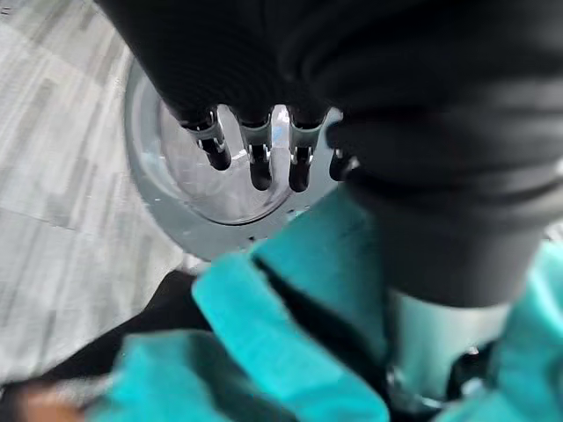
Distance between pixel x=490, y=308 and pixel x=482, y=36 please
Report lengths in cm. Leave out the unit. 5.5
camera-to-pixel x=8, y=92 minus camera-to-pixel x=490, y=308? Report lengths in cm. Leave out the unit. 52.2
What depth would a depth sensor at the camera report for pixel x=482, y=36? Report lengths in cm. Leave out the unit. 4.1
